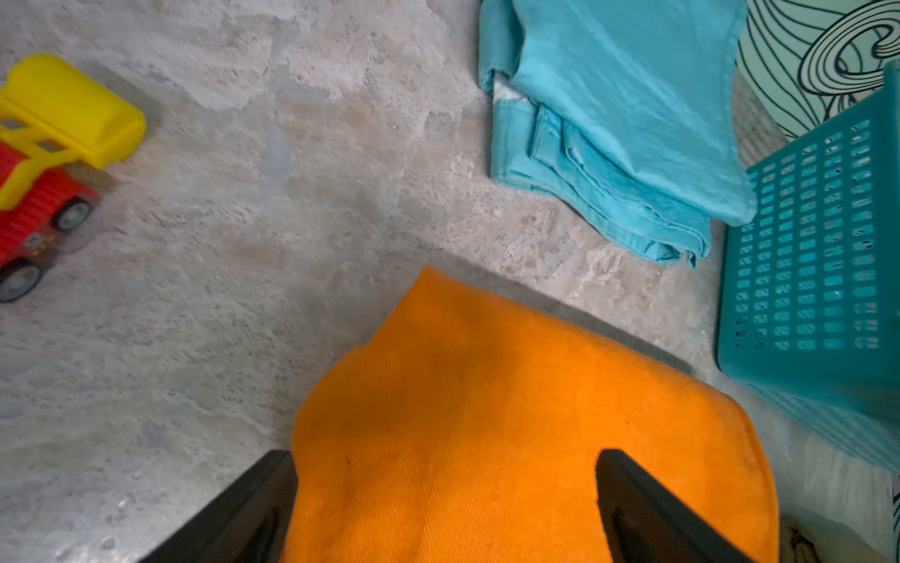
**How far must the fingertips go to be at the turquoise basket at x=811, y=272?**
0.298m.

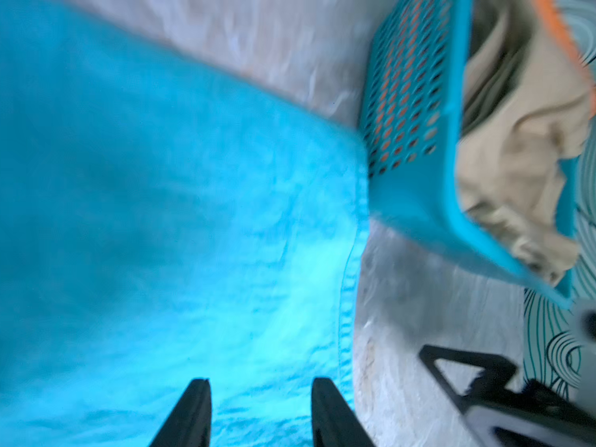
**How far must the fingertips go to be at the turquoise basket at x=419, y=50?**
0.262m.

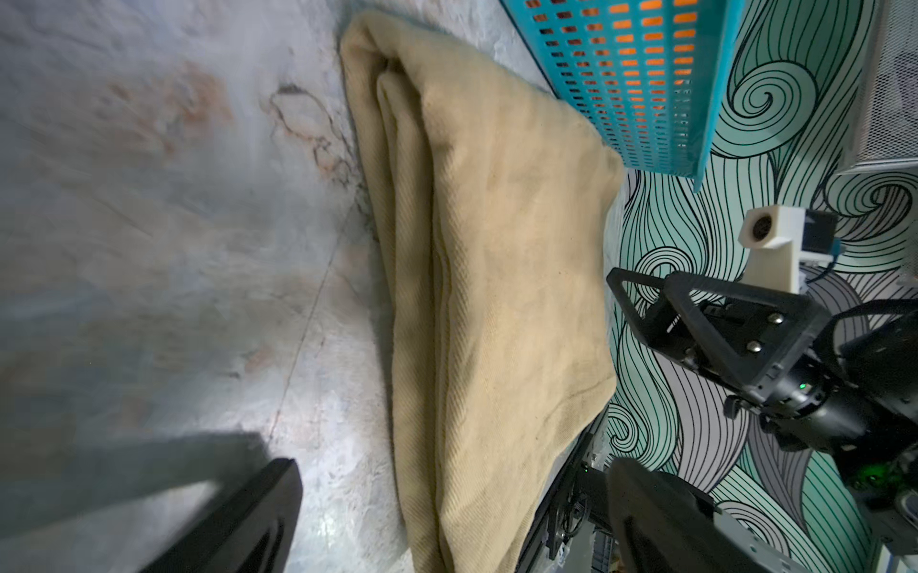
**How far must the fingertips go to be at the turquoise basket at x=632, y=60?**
0.218m.

